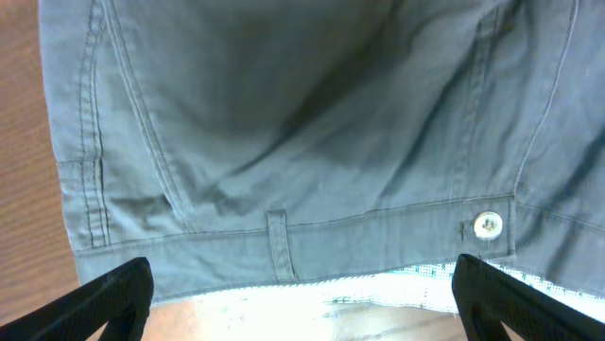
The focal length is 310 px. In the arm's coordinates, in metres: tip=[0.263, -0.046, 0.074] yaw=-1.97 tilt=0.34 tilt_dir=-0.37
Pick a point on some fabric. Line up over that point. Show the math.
Fabric: pixel (295, 136)
Going straight down, the gripper lands at: (301, 215)
Gap right in the picture: about -0.004 m
Gap up in the picture: about 0.046 m
Picture right, in the arm's axes = (cos(yaw), sin(yaw)) = (cos(-1.97), sin(-1.97)) = (-0.389, -0.921)
Picture up, in the arm's axes = (-sin(yaw), cos(yaw)) = (0.921, -0.389)
Move = gap right * picture right + gap up * picture up = -0.004 * (-0.389, -0.921) + 0.046 * (0.921, -0.389) = (0.044, -0.014) m
New position = tip + move = (0.263, -0.046) + (0.044, -0.014) = (0.307, -0.060) m
Length of the move = sqrt(0.044^2 + (-0.014)^2) = 0.046 m
Lined up to begin with (within 0.02 m)? 0.046 >= 0.02, so no
